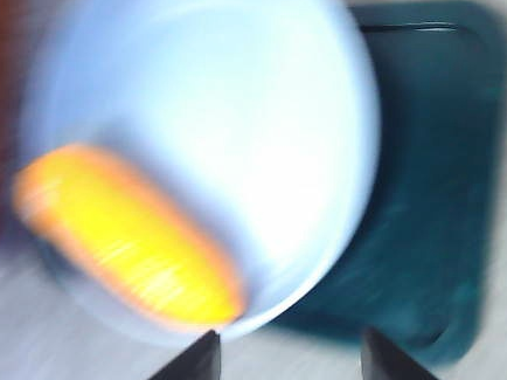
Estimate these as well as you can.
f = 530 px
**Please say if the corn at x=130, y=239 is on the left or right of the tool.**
Left.

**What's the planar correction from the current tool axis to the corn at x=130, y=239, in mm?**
76 millimetres left and 27 millimetres down.

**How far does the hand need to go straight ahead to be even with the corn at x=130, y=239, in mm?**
About 126 millimetres.

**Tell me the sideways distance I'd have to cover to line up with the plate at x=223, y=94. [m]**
0.035 metres left.

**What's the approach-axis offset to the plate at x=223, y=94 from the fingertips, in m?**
About 0.178 metres.

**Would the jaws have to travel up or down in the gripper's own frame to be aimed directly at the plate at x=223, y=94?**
Up.

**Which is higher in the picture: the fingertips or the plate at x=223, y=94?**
The plate at x=223, y=94.

